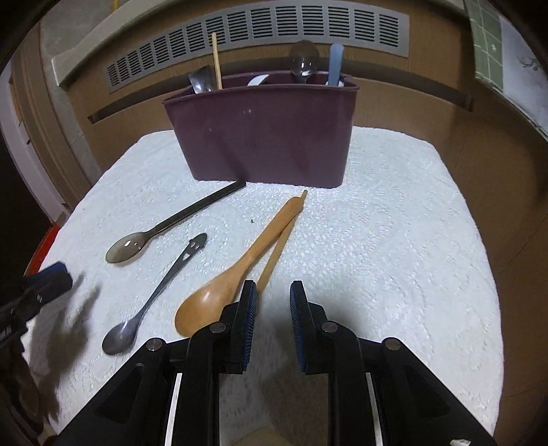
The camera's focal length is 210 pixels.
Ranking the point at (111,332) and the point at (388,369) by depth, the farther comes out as the point at (111,332).
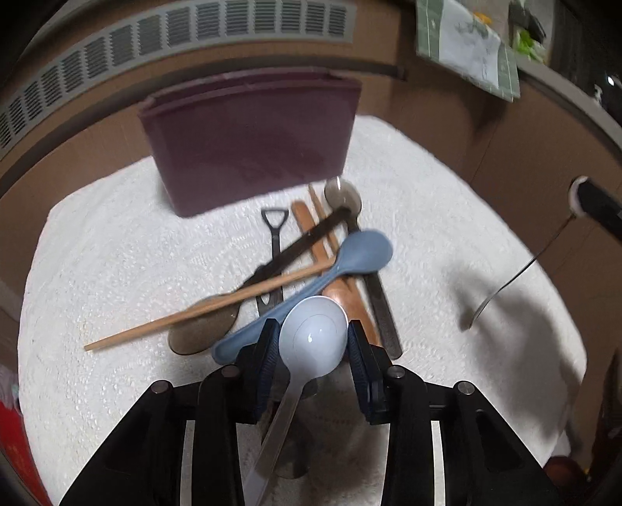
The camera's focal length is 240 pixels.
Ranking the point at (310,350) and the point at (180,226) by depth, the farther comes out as the point at (180,226).
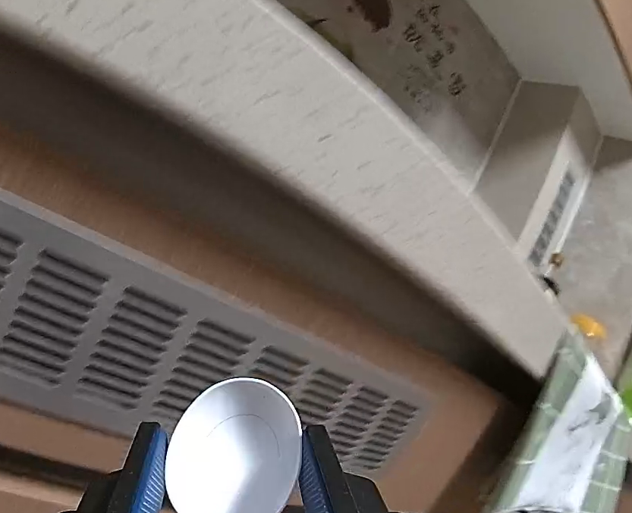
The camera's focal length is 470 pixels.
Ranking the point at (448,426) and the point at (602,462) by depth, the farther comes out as the point at (602,462).
